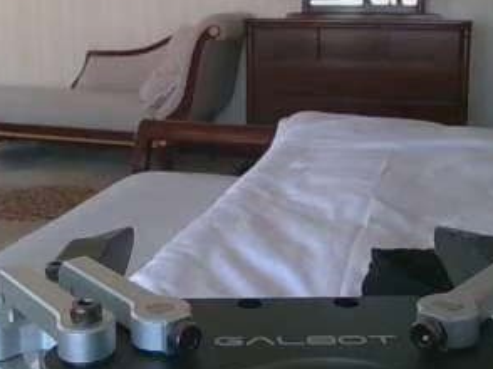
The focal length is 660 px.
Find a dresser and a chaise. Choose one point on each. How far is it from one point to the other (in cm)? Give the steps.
Dresser: at (344, 64), depth ≈ 341.4 cm
Chaise: at (173, 79), depth ≈ 355.5 cm
Gap across the image ≈ 90.1 cm
Depth gap = 355.5 - 341.4 = 14.1 cm
Straight-line distance = √(gap across the image² + depth gap²) = √(90.1² + 14.1²) = 91.2 cm
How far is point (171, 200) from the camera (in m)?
1.756
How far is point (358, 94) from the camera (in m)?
3.411
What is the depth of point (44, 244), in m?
1.421
